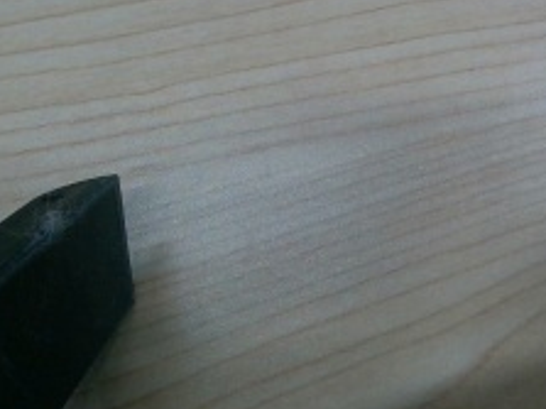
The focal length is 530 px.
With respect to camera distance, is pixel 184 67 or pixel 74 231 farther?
pixel 184 67

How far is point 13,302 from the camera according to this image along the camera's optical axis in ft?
0.221

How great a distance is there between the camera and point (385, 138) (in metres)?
0.116

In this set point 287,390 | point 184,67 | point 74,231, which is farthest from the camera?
point 184,67

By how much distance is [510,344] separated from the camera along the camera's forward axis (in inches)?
3.81

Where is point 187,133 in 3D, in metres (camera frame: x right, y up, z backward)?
(-0.019, 0.016, -0.122)

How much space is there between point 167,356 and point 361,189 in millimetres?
50

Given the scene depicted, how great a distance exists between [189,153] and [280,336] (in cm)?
4.5

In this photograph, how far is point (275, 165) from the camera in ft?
0.383

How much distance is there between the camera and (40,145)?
4.91 inches

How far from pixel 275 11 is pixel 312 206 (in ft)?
0.176

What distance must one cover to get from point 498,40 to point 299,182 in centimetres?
6.1

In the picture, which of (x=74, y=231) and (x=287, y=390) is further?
(x=287, y=390)

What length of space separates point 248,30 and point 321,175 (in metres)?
0.043

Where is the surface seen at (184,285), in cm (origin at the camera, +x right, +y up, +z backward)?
(-1.7, -1.6, -10.9)

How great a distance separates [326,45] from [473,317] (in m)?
0.071

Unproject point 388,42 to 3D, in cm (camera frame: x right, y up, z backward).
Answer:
(2.8, 3.9, -12.5)

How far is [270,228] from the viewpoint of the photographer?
111 millimetres

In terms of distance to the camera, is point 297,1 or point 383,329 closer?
point 383,329

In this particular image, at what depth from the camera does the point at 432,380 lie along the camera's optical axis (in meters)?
0.096

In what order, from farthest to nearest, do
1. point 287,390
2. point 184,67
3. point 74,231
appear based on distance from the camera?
point 184,67, point 287,390, point 74,231

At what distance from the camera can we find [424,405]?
9.5 centimetres

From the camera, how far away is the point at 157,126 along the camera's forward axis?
0.124 metres
